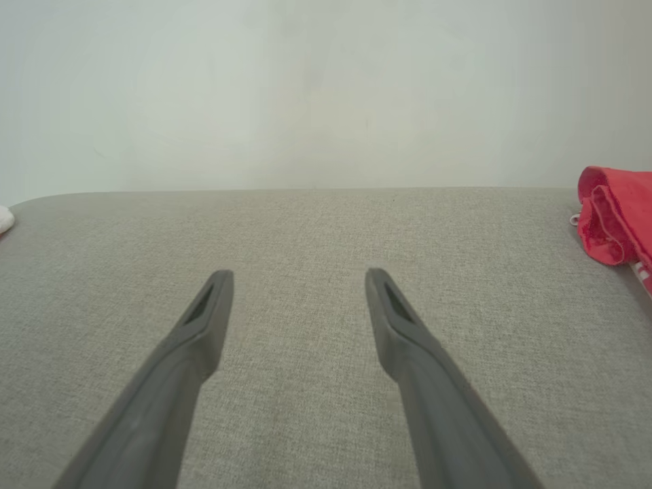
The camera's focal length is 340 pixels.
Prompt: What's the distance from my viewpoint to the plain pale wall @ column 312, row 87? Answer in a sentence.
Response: The plain pale wall @ column 312, row 87 has a depth from the camera of 18.3 in.

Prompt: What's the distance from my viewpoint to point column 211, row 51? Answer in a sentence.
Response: Point column 211, row 51 has a depth from the camera of 18.4 in.

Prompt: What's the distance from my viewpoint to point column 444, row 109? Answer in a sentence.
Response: Point column 444, row 109 has a depth from the camera of 17.3 in.

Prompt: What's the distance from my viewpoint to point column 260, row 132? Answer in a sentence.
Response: Point column 260, row 132 has a depth from the camera of 20.3 in.

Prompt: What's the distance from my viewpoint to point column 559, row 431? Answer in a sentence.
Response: Point column 559, row 431 has a depth from the camera of 5.2 in.

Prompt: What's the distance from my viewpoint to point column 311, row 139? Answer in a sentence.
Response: Point column 311, row 139 has a depth from the camera of 19.8 in.

